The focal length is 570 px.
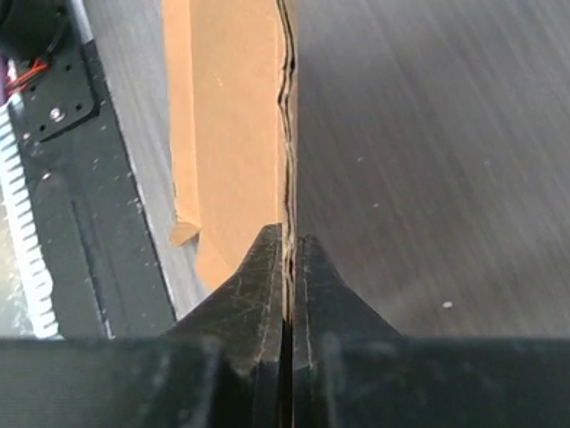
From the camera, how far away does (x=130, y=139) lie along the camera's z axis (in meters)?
0.469

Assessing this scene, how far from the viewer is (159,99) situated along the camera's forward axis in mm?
463

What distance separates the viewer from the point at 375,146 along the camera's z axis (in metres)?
0.396

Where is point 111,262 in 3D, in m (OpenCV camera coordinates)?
(-0.139, 0.038, 0.463)

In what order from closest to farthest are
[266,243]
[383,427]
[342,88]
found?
[383,427] → [266,243] → [342,88]

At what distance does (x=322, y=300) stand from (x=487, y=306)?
29.5cm

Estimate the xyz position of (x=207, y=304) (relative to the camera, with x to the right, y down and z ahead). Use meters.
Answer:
(-0.013, 0.015, 0.094)

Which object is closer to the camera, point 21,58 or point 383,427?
point 383,427

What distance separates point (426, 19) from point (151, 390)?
401 millimetres

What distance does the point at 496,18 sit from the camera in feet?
1.227

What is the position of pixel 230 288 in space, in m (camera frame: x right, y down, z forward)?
(-0.010, 0.013, 0.102)

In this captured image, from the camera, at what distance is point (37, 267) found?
0.486 m

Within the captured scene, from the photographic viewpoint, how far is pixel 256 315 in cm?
8.9

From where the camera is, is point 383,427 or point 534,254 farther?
point 534,254

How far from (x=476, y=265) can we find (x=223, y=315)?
0.306 metres

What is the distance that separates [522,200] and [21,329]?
405 mm

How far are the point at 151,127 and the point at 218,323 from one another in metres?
0.399

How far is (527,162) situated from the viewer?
36.0cm

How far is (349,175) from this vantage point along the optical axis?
1.314 ft

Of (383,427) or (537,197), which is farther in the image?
(537,197)

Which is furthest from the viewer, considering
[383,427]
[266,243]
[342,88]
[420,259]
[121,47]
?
[121,47]

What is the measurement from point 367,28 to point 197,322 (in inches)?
14.20

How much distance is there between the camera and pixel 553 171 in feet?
1.160
